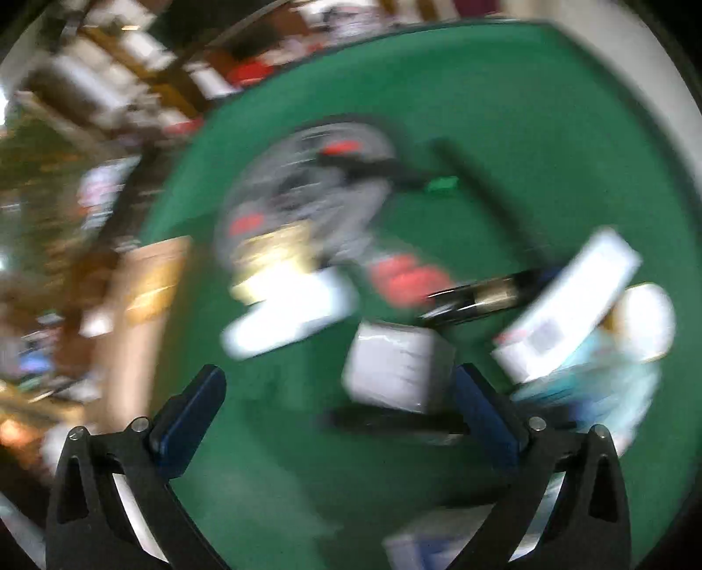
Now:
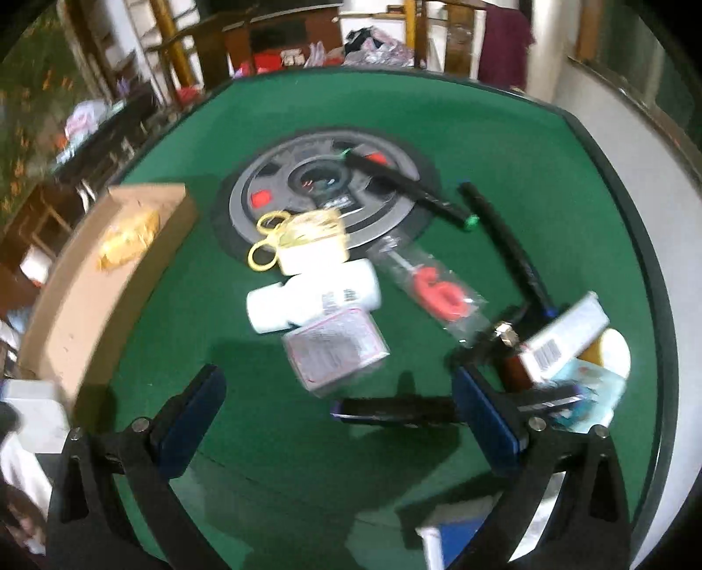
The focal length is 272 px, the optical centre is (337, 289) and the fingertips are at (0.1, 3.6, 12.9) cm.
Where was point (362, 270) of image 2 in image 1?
[326, 280]
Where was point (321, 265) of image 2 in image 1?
[289, 284]
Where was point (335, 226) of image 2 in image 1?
[299, 238]
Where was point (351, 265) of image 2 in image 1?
[316, 276]
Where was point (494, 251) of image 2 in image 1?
[481, 212]
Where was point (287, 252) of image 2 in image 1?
[256, 282]
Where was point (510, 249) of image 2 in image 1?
[500, 206]
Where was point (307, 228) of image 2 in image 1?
[273, 252]
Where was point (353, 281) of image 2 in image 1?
[320, 293]
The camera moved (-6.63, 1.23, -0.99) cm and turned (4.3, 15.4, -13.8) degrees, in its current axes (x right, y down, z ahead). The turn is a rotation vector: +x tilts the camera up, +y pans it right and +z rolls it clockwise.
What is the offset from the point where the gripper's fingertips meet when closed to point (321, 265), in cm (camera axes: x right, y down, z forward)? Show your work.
Same point in image 1: (289, 284)
Lens distortion: small
Corrected for the turn = (289, 284) rotated by (-4.3, -15.4, 13.8) degrees = (209, 283)
Shift in x = 209 - 321 = -112 px
Pixels from centre = 209 - 337 = -128 px
Depth = (focal length * move right - pixels from centre * move ahead) / shift = (272 * (-6.63) - (-128) * (-0.99)) / (-112) = (-1803.36 - 126.72) / (-112) = -1930.08 / (-112) = 17.2 cm
Right of the camera = (x - centre x) * depth / focal length = (321 - 337) * 17.2 / 272 = -1.0 cm
Down from the camera = (y - centre y) * depth / focal length = (265 - 289) * 17.2 / 272 = -1.5 cm
From the fingertips = (right, down, depth) - fingertips = (-1.0, -1.5, 17.2) - (0.1, 3.6, 12.9) = (-1.1, -5.1, 4.3) cm
Would the fingertips close on that exact spot? no
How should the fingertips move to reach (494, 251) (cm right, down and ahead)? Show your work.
Same point in image 1: (481, 212)
Lens distortion: significant, but it mostly cancels in the depth
Corrected for the turn = (481, 212) rotated by (-4.3, -15.4, 13.8) degrees = (406, 264)
Shift in x = 406 - 494 = -88 px
Pixels from centre = 406 - 337 = 69 px
Depth = (focal length * move right - pixels from centre * move ahead) / shift = (272 * (-6.63) - 69 * (-0.99)) / (-88) = (-1803.36 - (-68.31)) / (-88) = -1735.05 / (-88) = 19.7 cm
Right of the camera ≈ 13.0 cm
Down from the camera ≈ -3.2 cm
From the fingertips = (right, down, depth) - fingertips = (13.0, -3.2, 19.7) - (0.1, 3.6, 12.9) = (12.9, -6.8, 6.8) cm
Would the fingertips close on that exact spot? no
